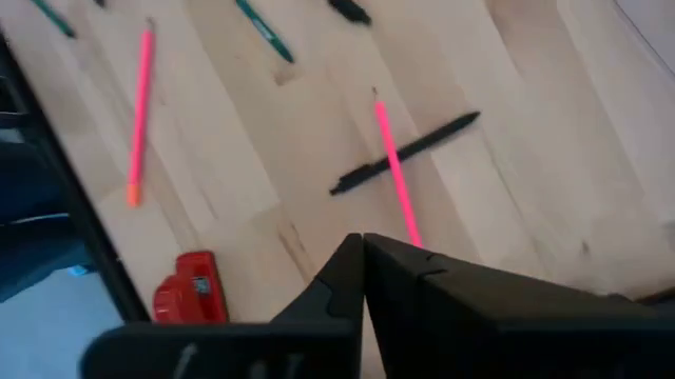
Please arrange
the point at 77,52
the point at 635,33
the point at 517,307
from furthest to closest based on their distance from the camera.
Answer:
the point at 77,52
the point at 635,33
the point at 517,307

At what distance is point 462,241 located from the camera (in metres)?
0.297

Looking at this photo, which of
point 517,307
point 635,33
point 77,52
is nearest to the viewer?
point 517,307

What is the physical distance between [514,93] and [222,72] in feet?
0.840

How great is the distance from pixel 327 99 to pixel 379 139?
58mm

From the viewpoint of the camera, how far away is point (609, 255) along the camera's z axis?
27.9 cm

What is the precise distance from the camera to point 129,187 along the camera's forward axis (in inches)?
13.53

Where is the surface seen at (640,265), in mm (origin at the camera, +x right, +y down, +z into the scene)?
(246, 63, 276)

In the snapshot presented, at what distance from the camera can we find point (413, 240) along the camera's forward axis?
0.303 metres

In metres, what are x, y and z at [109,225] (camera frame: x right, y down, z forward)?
(-0.240, 0.039, 0.355)

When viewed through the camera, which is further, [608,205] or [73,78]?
[73,78]

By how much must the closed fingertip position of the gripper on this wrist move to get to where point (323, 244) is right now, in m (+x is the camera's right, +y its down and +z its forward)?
(-0.025, 0.034, 0.209)

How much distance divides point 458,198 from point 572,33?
0.512ft

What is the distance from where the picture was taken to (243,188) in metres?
0.326

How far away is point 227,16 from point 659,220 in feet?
1.322

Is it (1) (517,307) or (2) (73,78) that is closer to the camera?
(1) (517,307)

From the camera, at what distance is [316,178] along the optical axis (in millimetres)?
313

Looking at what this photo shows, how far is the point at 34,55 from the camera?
13.72 inches

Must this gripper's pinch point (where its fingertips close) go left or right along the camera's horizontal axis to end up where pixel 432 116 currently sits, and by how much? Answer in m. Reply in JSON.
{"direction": "right", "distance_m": 0.070}

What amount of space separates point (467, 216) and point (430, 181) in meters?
0.043

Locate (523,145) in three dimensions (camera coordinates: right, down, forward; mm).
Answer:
(153, -35, 281)

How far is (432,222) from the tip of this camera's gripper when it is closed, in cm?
20.4

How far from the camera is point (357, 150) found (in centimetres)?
30.4

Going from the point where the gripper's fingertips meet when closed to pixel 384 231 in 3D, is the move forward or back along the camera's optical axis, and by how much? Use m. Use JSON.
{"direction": "forward", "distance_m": 0.199}

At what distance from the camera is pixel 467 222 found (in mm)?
295

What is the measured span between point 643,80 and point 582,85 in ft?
0.139

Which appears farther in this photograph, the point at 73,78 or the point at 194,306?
the point at 73,78
